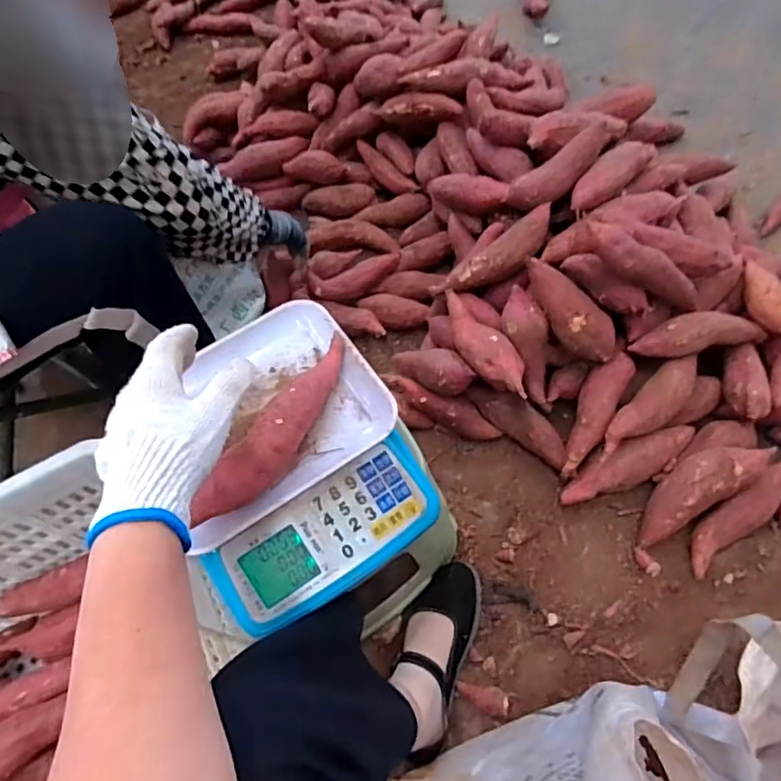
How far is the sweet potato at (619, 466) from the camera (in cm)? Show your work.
Opposite edges: (561, 491), (691, 438)
True span ~ 20.4 cm
Span in the image = sqrt((691 - 561)**2 + (491 - 438)**2) = 140 px
Focal length ~ 560 px
Distance from the camera = focal length * true span / span in the image = 560 * 20.4 / 140 = 81.6 cm
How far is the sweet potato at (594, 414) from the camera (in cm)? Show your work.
Opposite edges: (622, 351), (561, 475)
True span ~ 20.4 cm
Span in the image = sqrt((622 - 561)**2 + (475 - 351)**2) = 138 px
Distance from the camera = focal length * true span / span in the image = 560 * 20.4 / 138 = 82.8 cm
